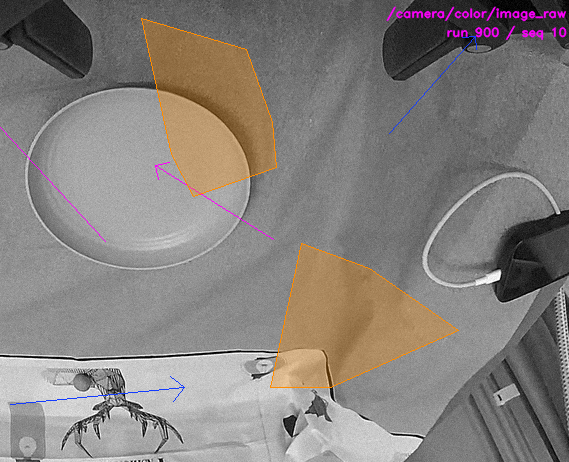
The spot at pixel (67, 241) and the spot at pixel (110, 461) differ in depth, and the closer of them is the spot at pixel (67, 241).
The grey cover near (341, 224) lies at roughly 0.47m from the camera.
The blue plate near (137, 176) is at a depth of 0.38m.
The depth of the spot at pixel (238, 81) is 0.34m.
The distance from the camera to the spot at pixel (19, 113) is 0.31m.
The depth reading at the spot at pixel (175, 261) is 0.43m.
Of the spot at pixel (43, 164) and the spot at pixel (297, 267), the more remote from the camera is the spot at pixel (297, 267).
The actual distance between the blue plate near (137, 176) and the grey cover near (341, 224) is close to 0.22m.
